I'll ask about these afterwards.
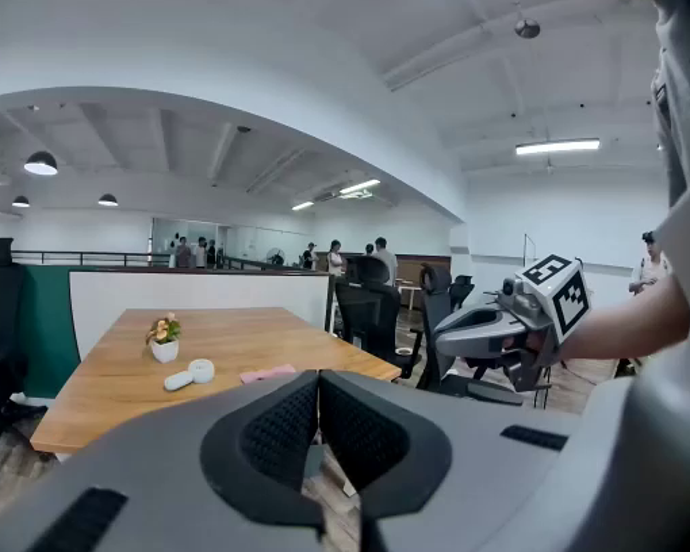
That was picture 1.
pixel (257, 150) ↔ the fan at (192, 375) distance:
4.88 m
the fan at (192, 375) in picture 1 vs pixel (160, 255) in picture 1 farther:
pixel (160, 255) in picture 1
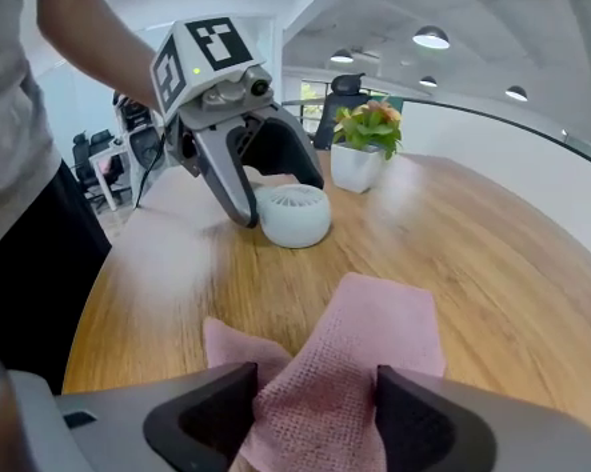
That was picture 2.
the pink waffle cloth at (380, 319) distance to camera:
0.11 m
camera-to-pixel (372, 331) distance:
0.10 m
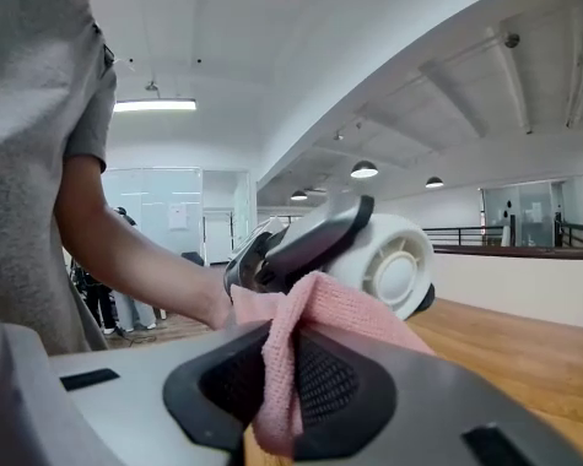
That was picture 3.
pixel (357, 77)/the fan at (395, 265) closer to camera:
the fan at (395, 265)
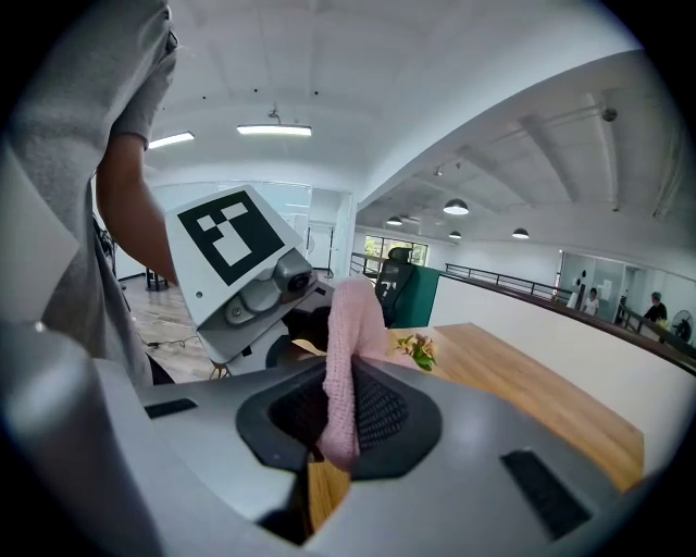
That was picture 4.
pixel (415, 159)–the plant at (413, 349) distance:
1.97 m
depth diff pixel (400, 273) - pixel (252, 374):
1.53 m
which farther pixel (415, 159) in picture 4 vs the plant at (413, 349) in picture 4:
pixel (415, 159) in picture 4
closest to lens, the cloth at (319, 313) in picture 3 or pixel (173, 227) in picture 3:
the cloth at (319, 313) in picture 3
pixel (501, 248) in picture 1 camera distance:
3.52 m
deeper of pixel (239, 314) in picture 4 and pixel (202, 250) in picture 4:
pixel (239, 314) in picture 4
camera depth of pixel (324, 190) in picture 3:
6.21 m
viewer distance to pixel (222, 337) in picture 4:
0.09 m
